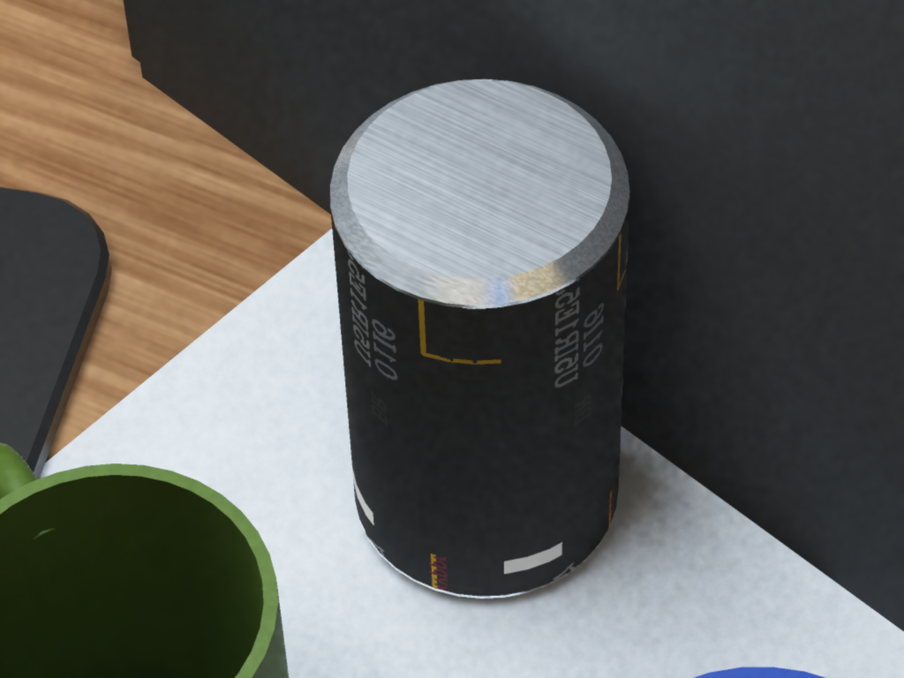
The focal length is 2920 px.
**In this image, is the can at (483, 332) over 100 centimetres away from the camera?**
no

**How far is pixel (500, 413) from the can at (483, 332)? Tell me briefly.**
Looks like 3.0 centimetres.

**Estimate the distance between the camera and pixel (696, 199). Tell me briefly.**
Close to 65.9 centimetres.

**In this picture, how far from the camera is pixel (724, 552)? Tell me briefly.**
About 72.4 centimetres.

**Which of pixel (327, 292) and pixel (563, 229) is the camera farther from? Tell me briefly.**
pixel (327, 292)

**What's the distance to pixel (500, 413) from the camera position? Answer in a sentence.**
The camera is 65.4 centimetres from pixel (500, 413).

**Calculate the distance from pixel (724, 552) to pixel (727, 382). Tell me briefly.**
Around 5.0 centimetres, point to point.

